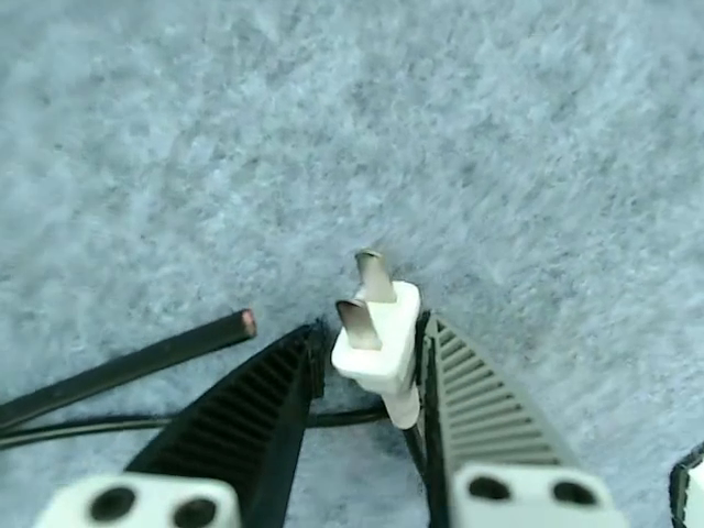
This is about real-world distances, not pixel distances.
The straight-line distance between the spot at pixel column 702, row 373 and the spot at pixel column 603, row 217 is 8.8 centimeters.
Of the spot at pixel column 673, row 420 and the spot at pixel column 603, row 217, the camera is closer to the spot at pixel column 603, row 217.
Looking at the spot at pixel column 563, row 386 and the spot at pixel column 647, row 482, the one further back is the spot at pixel column 647, row 482.
